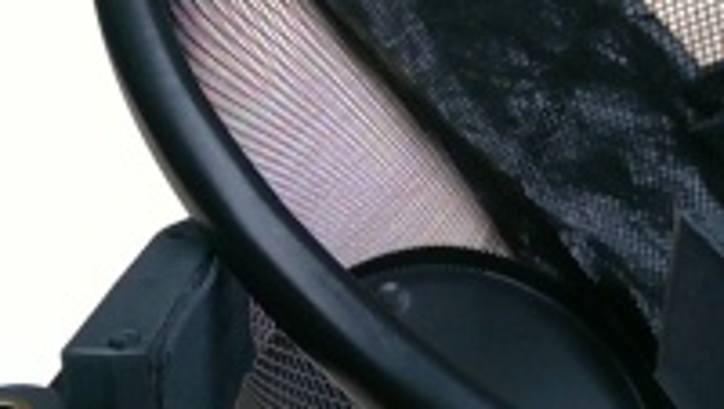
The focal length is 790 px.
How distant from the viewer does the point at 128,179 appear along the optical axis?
0.41 m

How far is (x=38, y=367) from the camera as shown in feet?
1.13

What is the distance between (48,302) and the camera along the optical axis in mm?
362

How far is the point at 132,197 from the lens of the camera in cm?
40.2

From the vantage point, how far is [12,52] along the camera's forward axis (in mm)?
450

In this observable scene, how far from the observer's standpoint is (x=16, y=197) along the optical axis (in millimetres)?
393

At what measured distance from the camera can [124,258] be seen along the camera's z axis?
38.1 cm

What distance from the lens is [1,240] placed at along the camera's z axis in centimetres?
37.9

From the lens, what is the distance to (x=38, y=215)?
38.9 cm
